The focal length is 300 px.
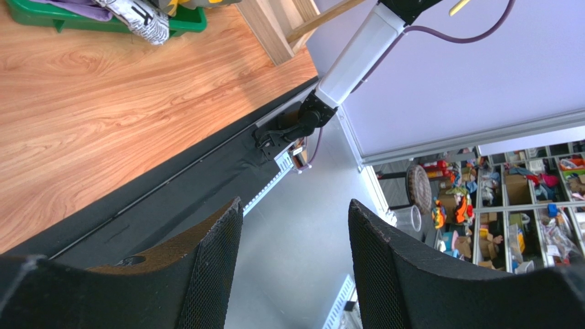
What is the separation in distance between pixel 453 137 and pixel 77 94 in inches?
32.59

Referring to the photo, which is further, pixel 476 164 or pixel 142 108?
pixel 476 164

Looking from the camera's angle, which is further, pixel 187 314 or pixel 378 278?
pixel 378 278

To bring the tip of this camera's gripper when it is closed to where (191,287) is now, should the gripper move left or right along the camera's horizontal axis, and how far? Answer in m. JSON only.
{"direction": "left", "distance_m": 0.027}

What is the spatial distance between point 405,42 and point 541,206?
464.5 centimetres

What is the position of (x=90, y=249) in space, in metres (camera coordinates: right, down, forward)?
(-0.252, 0.100, 0.359)

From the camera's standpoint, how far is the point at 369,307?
0.105 meters

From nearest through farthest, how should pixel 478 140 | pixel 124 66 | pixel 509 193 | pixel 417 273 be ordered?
pixel 417 273 → pixel 124 66 → pixel 478 140 → pixel 509 193

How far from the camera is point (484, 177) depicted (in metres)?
5.000

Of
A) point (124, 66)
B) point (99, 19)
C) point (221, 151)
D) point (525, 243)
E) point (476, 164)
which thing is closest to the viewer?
point (99, 19)

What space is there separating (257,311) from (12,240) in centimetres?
37.0

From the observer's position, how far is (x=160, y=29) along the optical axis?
0.396 meters

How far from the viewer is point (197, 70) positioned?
0.525 m

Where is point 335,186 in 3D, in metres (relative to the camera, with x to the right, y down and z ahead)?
(0.106, 0.053, 0.815)

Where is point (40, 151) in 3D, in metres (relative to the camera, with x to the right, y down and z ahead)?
(-0.296, -0.019, 0.338)

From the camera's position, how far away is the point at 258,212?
22.83 inches

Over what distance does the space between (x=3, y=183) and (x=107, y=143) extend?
112 mm

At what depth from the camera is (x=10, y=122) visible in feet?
1.059

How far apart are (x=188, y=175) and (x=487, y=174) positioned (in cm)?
571.0

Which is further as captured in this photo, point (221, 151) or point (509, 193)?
point (509, 193)

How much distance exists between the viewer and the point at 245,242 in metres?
0.541

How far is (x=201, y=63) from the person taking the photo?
535 millimetres

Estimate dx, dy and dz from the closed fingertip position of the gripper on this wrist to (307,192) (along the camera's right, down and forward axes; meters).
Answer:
(0.026, 0.041, 0.560)

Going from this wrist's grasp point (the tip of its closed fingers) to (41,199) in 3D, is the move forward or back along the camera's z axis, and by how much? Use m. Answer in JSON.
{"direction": "forward", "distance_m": 0.183}

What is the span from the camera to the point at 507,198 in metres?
4.513

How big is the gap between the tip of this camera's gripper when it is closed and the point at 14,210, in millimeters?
344

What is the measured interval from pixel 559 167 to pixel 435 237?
8.060 feet
